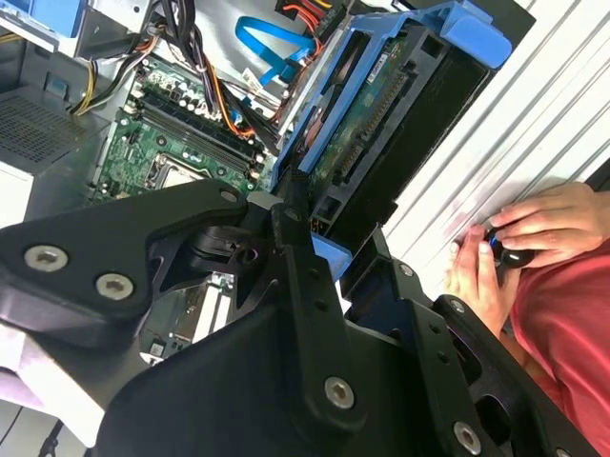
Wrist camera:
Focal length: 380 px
Q1. Quick one: point (431, 372) or point (358, 259), which is farther out from the camera? Tell me briefly.
A1. It would be point (358, 259).

Q2. At what distance from the camera does point (386, 414) appear? No need to be exact. Tell me briefly.
A2. Roughly 7 cm from the viewpoint.

Q3. From the viewpoint of this shot, is point (246, 438) under 10 cm away? True or false?
A3. true

Q4. Tell me the distance between point (515, 313) and point (246, 438). No need to be exact. Tell me briefly.
A4. Straight line: 82 cm.

